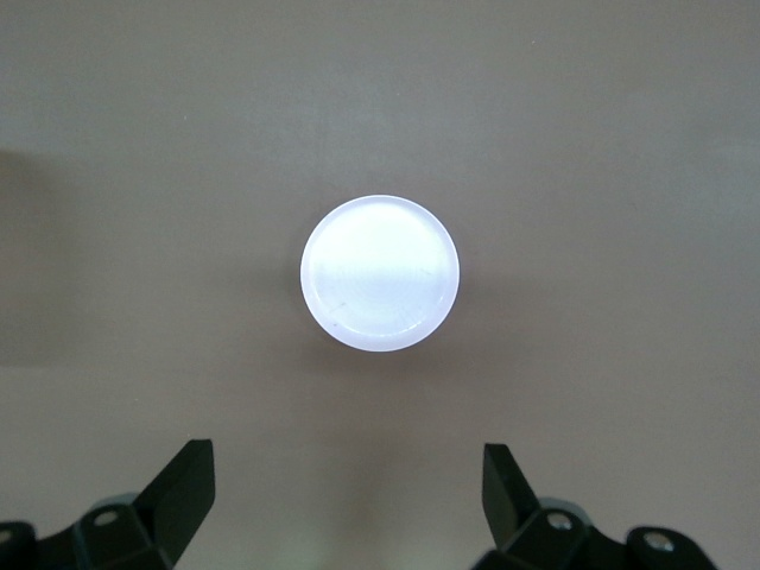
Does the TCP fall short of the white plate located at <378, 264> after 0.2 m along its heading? Yep.
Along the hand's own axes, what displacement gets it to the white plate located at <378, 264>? 0.009 m right, 0.042 m up and 0.386 m forward.
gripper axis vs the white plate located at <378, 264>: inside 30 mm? Nope.
